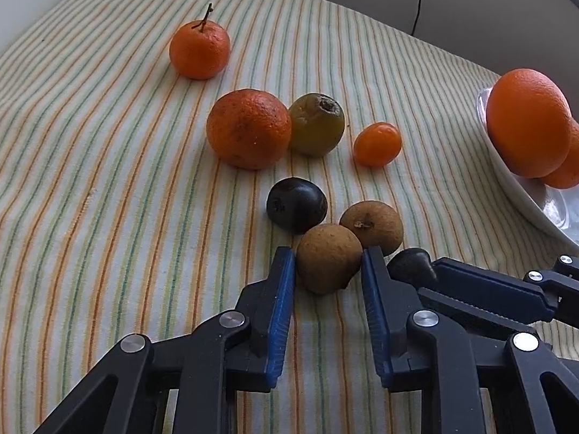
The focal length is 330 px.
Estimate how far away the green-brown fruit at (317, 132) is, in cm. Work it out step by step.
Physical size ≈ 3.4 cm
Edge pixels: (316, 92), (318, 157)
Size in the image = √((318 − 316)² + (157 − 92)²) = 65 px
Distance from the camera = focal length × physical size / size in the image = 330 × 3.4 / 65 = 17.3 cm
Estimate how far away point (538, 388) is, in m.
0.049
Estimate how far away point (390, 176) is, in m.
0.192
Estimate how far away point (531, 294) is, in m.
0.106
